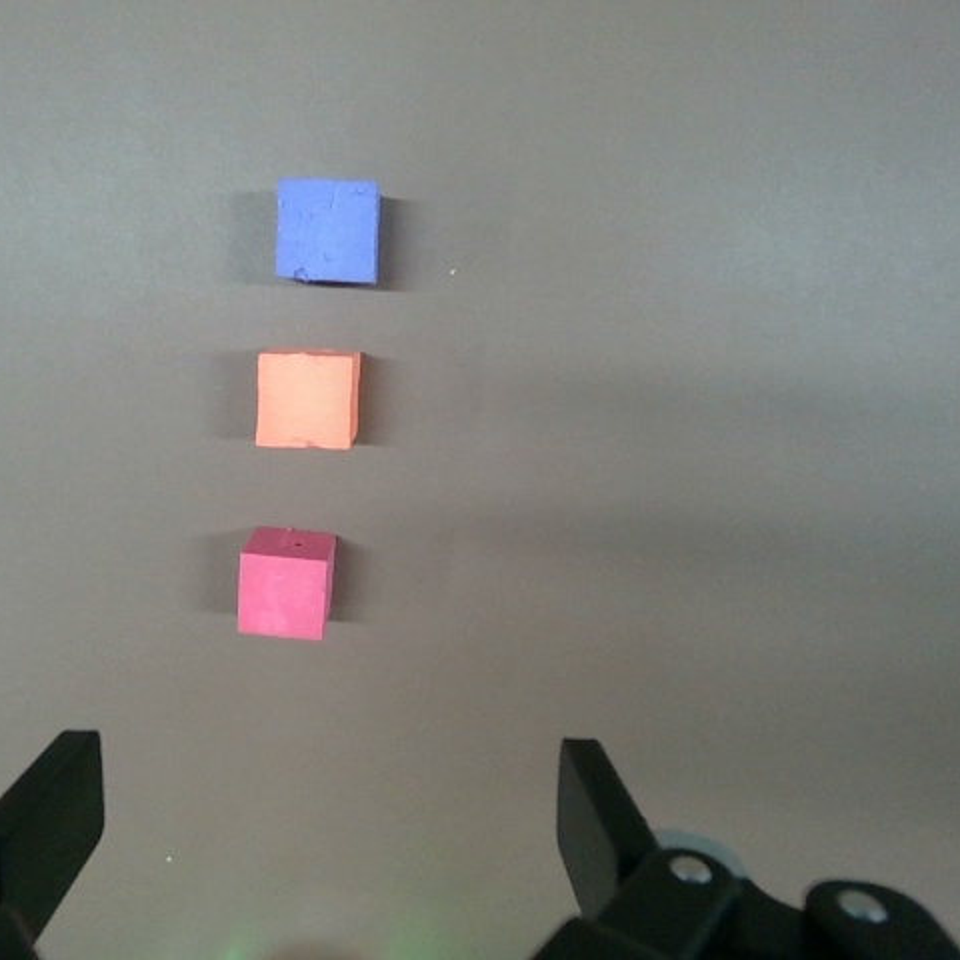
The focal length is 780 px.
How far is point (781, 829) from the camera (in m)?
0.63
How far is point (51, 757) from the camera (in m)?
0.14
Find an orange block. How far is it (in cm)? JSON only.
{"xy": [309, 389], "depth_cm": 49.7}
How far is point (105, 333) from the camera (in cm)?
55.1
